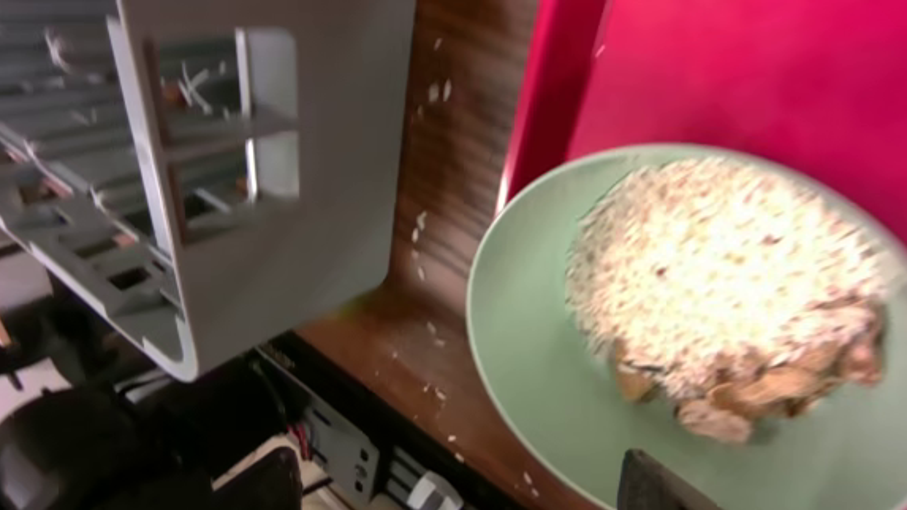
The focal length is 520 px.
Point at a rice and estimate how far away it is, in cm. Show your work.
Position in the image: (714, 252)
Edges: (575, 317), (840, 218)
Size in the image = √((840 - 575)² + (317 - 218)²) = 283 px
True size ≈ 8.9 cm
Distance from the camera = focal length · true size / size in the image = 520 · 8.9 / 283 = 16.4 cm
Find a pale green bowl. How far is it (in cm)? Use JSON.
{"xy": [828, 477], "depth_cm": 15.6}
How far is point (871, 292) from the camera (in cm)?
13.6
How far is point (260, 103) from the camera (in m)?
0.164
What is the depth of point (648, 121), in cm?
16.1
